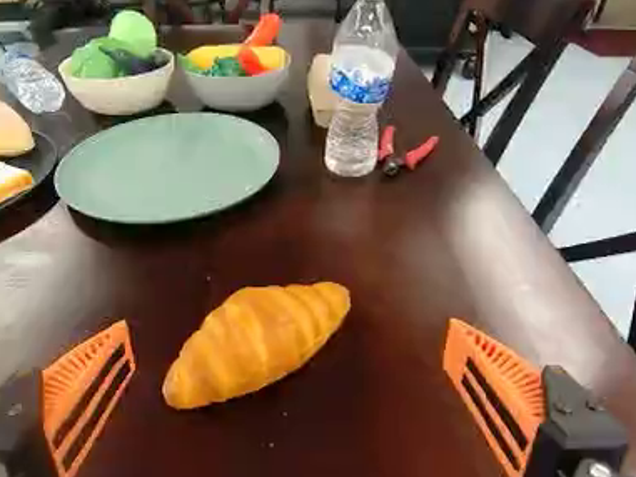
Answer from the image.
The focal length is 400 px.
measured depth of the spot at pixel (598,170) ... 195.3 cm
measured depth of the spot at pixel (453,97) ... 258.9 cm
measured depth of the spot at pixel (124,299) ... 30.8 cm
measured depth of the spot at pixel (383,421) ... 24.4 cm
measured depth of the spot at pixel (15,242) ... 35.3 cm
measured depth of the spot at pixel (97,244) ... 35.7 cm
